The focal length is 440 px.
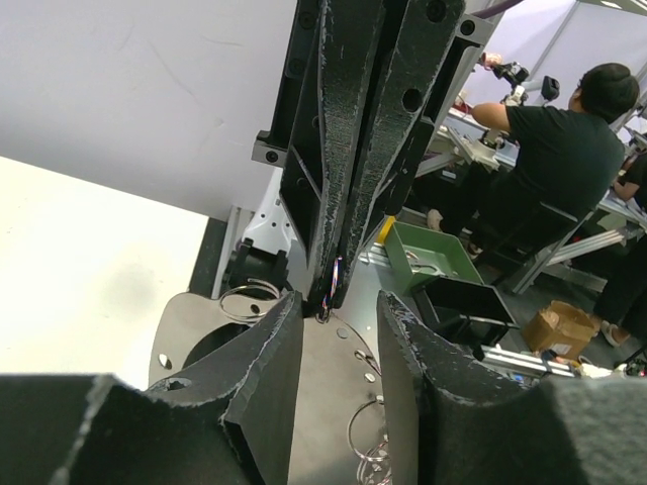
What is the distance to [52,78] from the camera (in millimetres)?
751

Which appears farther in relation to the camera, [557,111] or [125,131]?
[557,111]

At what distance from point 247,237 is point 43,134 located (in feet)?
1.553

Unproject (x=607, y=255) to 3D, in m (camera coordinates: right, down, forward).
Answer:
(1.995, 0.088, 2.953)

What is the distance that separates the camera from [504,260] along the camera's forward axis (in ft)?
6.520

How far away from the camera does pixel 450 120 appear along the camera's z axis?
7.468ft

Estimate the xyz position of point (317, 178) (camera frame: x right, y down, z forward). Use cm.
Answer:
(-0.2, -2.7, 18.5)

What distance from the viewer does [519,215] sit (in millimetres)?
1786

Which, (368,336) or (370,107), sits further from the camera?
(368,336)

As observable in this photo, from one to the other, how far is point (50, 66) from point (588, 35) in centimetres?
304.6

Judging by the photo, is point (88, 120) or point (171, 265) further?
point (88, 120)

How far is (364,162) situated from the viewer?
160 mm

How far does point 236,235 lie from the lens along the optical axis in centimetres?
83.8

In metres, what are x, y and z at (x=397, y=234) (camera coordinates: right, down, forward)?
(0.165, -0.017, 0.963)

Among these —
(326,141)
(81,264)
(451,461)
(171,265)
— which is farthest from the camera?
(171,265)

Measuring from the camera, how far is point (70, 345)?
540mm

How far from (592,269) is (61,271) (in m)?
3.322

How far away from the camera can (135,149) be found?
829 mm

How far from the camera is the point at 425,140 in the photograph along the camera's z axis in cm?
20.1

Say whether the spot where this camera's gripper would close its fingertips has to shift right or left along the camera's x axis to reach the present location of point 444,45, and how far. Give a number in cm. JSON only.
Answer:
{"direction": "right", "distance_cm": 3.9}

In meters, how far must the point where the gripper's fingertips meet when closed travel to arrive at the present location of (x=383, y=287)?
0.750

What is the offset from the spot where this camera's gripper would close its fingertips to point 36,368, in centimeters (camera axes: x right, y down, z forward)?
(-32.7, 12.1, 35.4)

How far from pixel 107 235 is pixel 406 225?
61.3 centimetres

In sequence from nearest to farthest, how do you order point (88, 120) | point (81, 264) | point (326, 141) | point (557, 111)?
1. point (326, 141)
2. point (81, 264)
3. point (88, 120)
4. point (557, 111)

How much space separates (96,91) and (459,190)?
197.0 centimetres

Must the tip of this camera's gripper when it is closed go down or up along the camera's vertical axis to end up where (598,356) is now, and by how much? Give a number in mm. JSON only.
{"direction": "down", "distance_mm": 677}

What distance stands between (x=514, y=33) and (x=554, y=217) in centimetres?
175.5
